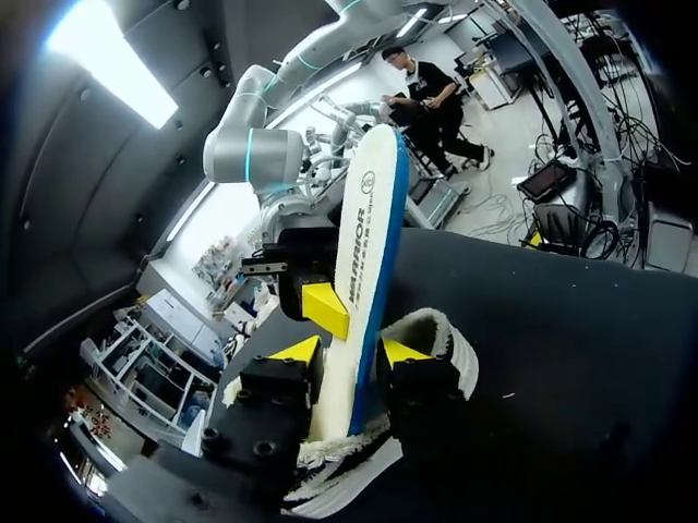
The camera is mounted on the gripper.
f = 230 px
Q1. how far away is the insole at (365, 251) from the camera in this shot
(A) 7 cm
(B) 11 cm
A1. B

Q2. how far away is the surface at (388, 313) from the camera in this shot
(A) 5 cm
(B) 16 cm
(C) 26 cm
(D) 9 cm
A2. C

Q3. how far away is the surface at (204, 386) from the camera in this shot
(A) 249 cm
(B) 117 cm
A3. A

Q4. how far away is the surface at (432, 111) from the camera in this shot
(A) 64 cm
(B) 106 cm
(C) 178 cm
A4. C

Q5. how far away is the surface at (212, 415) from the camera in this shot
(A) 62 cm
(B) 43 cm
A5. B

